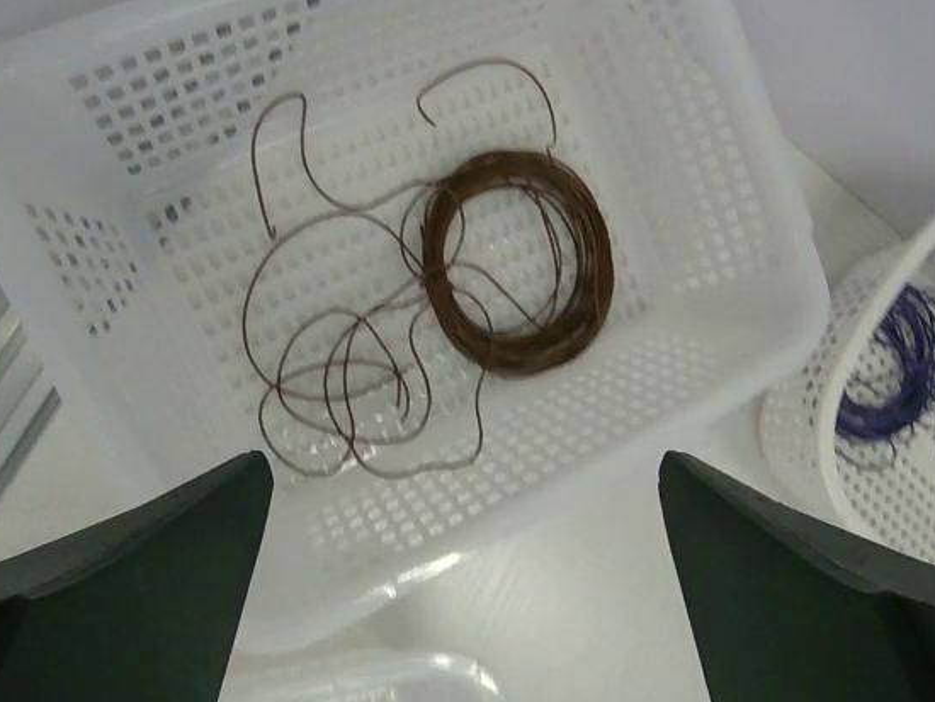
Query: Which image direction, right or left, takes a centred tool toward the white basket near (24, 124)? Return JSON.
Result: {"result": "left"}
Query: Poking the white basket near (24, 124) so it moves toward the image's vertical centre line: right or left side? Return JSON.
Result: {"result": "left"}
